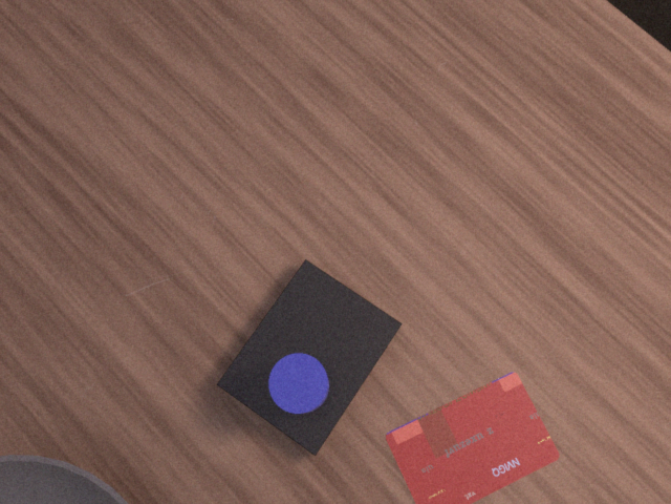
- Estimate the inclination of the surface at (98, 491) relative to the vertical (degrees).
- about 37°
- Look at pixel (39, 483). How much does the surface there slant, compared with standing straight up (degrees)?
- about 47°
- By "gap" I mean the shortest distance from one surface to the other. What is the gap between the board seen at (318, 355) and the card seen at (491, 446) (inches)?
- about 1 inch
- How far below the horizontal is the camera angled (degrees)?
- about 76°
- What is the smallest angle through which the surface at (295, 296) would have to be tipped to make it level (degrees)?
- about 0°
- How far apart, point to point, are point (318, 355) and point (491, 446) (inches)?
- about 4 inches
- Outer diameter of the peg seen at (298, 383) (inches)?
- about 1 inch
